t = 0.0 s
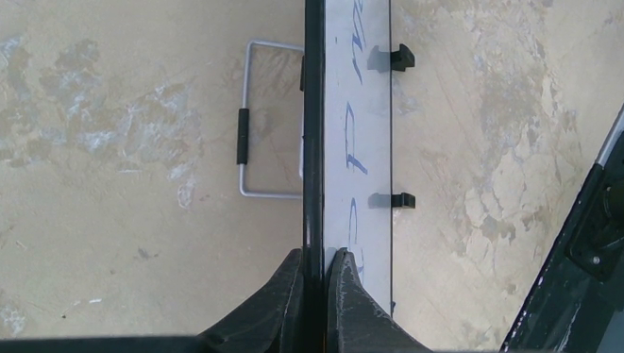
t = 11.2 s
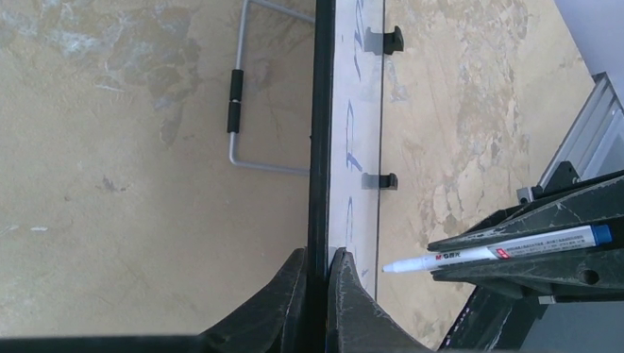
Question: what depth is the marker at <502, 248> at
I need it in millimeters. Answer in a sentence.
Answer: Judging by eye, the marker at <502, 248> is 216 millimeters from the camera.

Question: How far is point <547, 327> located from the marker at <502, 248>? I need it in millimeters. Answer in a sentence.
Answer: Going straight from point <547, 327> to the marker at <502, 248> covers 429 millimeters.

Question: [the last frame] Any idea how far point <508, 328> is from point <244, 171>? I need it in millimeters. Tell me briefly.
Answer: Straight-line distance, point <508, 328> to point <244, 171>: 398 millimeters.

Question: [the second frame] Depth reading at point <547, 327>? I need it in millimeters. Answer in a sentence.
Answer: The depth of point <547, 327> is 538 millimeters.

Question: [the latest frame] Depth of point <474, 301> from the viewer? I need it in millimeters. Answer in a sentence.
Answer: Point <474, 301> sits 484 millimeters from the camera.

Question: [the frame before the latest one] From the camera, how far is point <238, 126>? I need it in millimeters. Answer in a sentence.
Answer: Along the camera's viewing axis, point <238, 126> is 396 millimeters out.

